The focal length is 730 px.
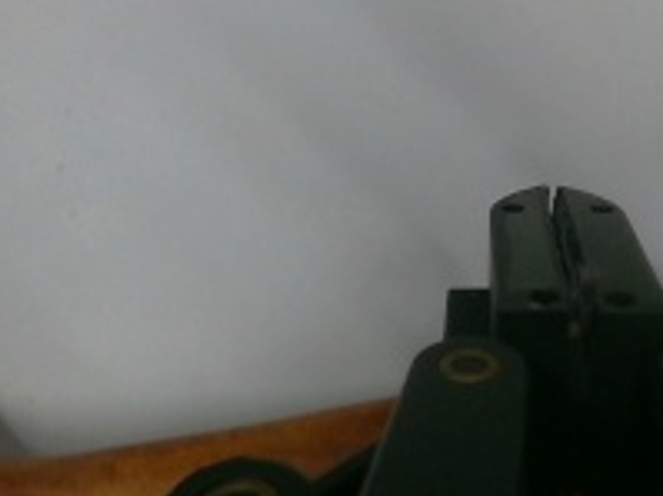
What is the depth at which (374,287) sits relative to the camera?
0.120 m

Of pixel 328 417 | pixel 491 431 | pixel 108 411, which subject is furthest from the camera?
pixel 108 411

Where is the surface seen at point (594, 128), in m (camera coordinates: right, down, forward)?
(0.048, -0.022, 0.126)

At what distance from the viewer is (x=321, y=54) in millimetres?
133

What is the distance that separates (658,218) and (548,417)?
6.2cm

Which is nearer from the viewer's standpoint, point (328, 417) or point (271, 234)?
point (328, 417)

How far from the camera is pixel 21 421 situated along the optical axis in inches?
4.62

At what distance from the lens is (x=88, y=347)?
12.0 cm

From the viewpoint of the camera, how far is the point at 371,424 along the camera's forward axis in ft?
0.296

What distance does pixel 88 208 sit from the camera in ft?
0.414

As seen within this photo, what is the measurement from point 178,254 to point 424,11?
0.205 feet

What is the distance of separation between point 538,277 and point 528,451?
0.071 ft

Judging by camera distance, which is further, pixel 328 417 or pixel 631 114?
pixel 631 114

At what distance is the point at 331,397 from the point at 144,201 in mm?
44

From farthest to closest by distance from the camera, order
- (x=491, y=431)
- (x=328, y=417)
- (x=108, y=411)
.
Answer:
(x=108, y=411) > (x=328, y=417) > (x=491, y=431)

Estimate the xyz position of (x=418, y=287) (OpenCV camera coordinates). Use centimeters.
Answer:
(1.5, 0.7, 11.9)

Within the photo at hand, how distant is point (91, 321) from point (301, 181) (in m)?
0.039

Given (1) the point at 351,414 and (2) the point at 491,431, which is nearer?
(2) the point at 491,431

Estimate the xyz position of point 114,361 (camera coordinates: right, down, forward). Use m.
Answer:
(-0.032, 0.017, 0.119)

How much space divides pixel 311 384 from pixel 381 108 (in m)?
0.049

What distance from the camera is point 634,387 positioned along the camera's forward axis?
0.072 m

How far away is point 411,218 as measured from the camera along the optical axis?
0.402 ft

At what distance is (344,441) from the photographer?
9.0 cm
